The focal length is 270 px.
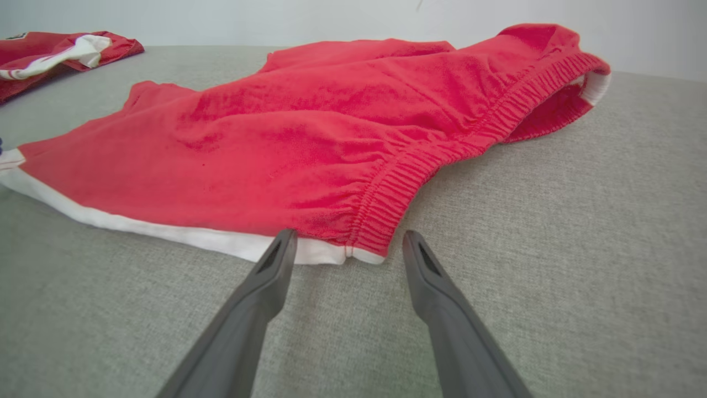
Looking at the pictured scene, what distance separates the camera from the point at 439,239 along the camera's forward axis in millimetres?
132

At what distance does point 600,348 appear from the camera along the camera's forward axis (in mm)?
99

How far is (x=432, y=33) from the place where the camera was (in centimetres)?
43.9

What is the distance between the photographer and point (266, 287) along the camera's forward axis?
3.07 inches

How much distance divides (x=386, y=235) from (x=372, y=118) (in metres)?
0.068

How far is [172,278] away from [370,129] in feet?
0.402

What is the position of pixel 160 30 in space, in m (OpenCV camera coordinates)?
(-0.443, -0.393, 0.610)

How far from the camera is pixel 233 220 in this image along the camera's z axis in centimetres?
13.1

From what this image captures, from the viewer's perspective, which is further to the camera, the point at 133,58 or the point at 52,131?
the point at 133,58

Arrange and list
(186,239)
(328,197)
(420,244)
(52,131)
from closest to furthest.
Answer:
(420,244)
(328,197)
(186,239)
(52,131)

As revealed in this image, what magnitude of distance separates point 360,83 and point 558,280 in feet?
0.443

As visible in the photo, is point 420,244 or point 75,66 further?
point 75,66

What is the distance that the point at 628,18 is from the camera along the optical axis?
0.336 metres

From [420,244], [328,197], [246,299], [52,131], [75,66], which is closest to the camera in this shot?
[246,299]

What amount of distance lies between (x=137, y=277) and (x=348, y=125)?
0.433 feet

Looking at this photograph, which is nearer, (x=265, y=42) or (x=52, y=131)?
(x=52, y=131)

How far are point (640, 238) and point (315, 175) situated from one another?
158mm

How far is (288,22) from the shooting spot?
1.647ft

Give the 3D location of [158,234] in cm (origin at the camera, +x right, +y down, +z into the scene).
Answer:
(-10.3, 1.8, 14.3)

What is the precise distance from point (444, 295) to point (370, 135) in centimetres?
8.3

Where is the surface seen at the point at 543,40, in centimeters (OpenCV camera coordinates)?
(11.9, -9.9, 16.3)

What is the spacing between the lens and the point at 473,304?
0.113 metres

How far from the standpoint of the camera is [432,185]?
0.152m
